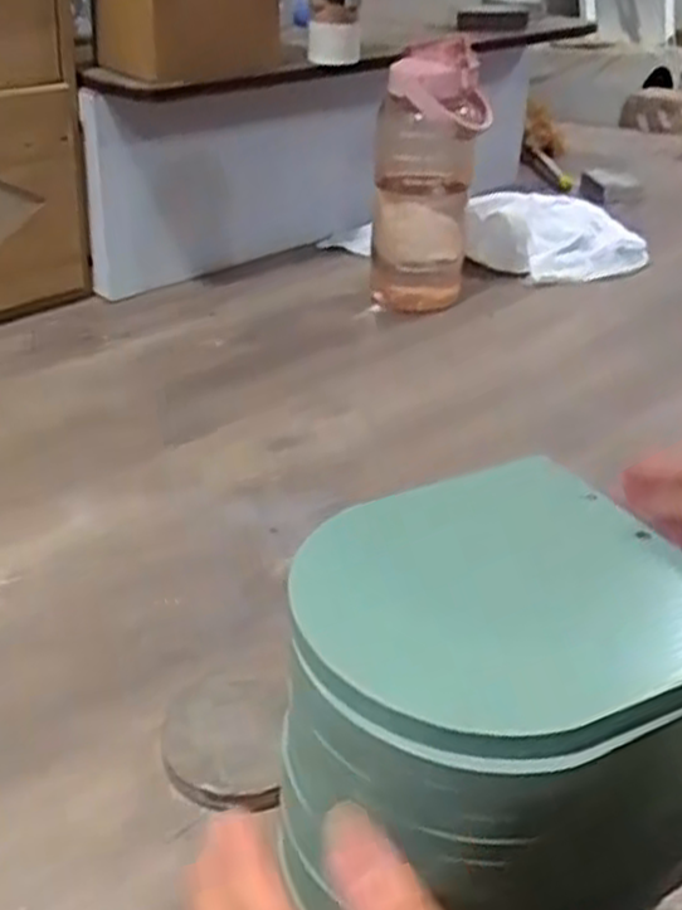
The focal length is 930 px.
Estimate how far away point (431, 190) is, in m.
0.999
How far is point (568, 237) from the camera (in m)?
1.135
